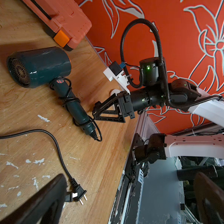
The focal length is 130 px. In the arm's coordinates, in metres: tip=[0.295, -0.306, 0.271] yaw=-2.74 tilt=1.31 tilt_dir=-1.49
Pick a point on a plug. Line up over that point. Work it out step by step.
Plug: pixel (78, 193)
Where the gripper would land: (18, 202)
Offset right in the picture ≈ 0.104 m
Offset up in the picture ≈ 0.021 m
Picture right, in the arm's axes = (cos(yaw), sin(yaw)) = (cos(-2.74), sin(-2.74)) = (-0.920, -0.391)
Picture up, in the arm's axes = (-sin(yaw), cos(yaw)) = (0.391, -0.920)
Move = offset right × picture right + offset up × picture up = 0.104 × (-0.920, -0.391) + 0.021 × (0.391, -0.920) = (-0.087, -0.060) m
Goal = tip + move = (0.295, -0.306) + (-0.087, -0.060) = (0.208, -0.366) m
Length of the move = √((-0.087)² + (-0.060)²) = 0.106 m
Already lined up (within 0.02 m)? 0.106 ≥ 0.02, so no
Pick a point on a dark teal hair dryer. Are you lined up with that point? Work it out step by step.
Dark teal hair dryer: pixel (40, 65)
Where the gripper would land: (18, 202)
Offset right in the picture ≈ -0.085 m (measured in the arm's xy plane; from this camera angle, the point appears right of the landing spot)
Offset up in the picture ≈ 0.217 m
Picture right, in the arm's axes = (cos(yaw), sin(yaw)) = (cos(-2.74), sin(-2.74)) = (-0.920, -0.391)
Picture up, in the arm's axes = (-sin(yaw), cos(yaw)) = (0.391, -0.920)
Move = offset right × picture right + offset up × picture up = -0.085 × (-0.920, -0.391) + 0.217 × (0.391, -0.920) = (0.163, -0.166) m
Goal = tip + move = (0.295, -0.306) + (0.163, -0.166) = (0.458, -0.472) m
Length of the move = √(0.163² + (-0.166)²) = 0.233 m
Lined up (within 0.02 m)? 0.233 ≥ 0.02, so no
